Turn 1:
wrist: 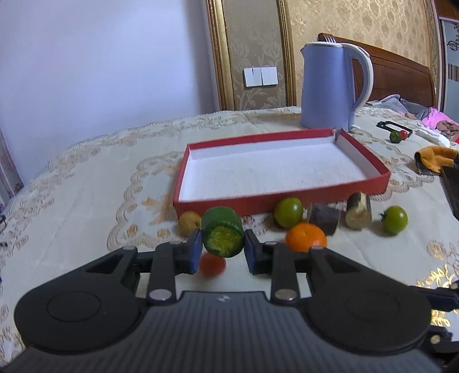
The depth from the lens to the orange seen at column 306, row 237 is 7.4 in.
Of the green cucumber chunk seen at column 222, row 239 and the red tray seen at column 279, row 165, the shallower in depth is the green cucumber chunk.
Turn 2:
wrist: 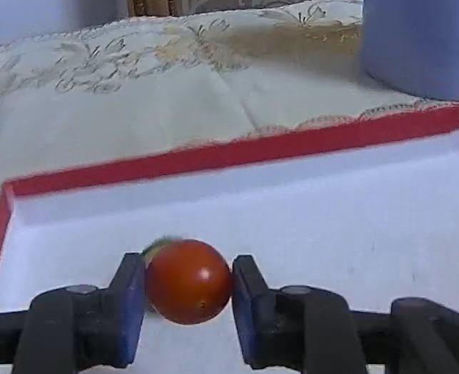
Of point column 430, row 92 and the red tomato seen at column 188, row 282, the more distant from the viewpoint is point column 430, row 92.
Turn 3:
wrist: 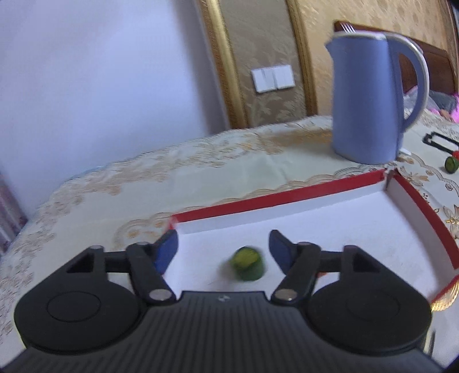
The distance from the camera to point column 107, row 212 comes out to 15.1 in.
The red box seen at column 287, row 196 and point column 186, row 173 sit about 9.4 in from each other.
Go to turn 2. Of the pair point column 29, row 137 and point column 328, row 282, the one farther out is point column 29, row 137.
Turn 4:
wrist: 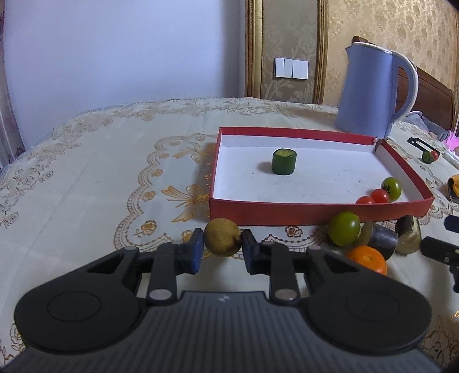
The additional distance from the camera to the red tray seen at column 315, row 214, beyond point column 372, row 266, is 2.7 in.
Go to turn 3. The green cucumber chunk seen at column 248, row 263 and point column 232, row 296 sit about 5.3 in from each other.
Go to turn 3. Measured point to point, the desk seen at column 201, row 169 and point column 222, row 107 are 18.9 in apart.
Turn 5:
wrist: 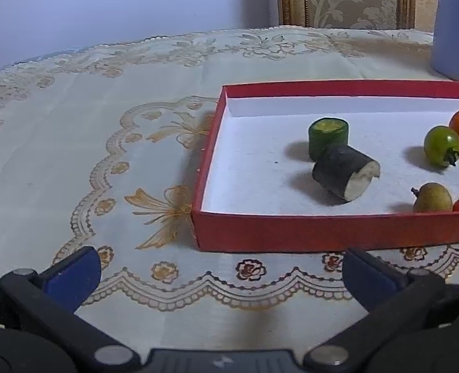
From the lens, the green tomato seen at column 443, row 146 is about 10.2 in away.
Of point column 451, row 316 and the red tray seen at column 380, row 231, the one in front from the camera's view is point column 451, row 316.
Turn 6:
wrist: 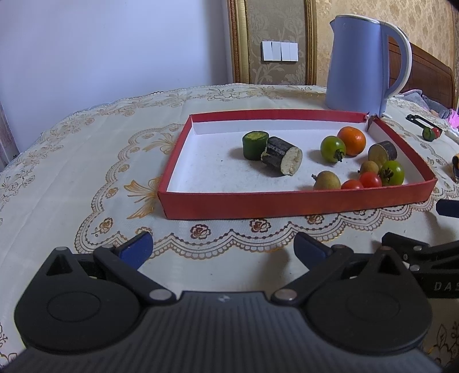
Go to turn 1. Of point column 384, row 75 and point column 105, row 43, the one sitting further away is point column 384, row 75.
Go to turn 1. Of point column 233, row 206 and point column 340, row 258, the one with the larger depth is point column 233, row 206.
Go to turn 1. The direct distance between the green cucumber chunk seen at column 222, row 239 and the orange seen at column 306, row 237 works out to 3.7 in.
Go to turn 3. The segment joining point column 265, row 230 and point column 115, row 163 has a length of 21.5 in.
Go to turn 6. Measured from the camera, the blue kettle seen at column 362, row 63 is 12.5 in away.
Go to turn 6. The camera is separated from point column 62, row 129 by 18.8 in.
